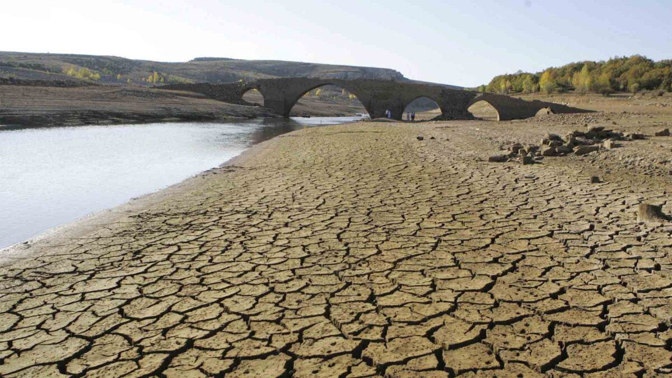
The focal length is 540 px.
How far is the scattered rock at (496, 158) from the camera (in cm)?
940.6
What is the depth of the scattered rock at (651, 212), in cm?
495.7
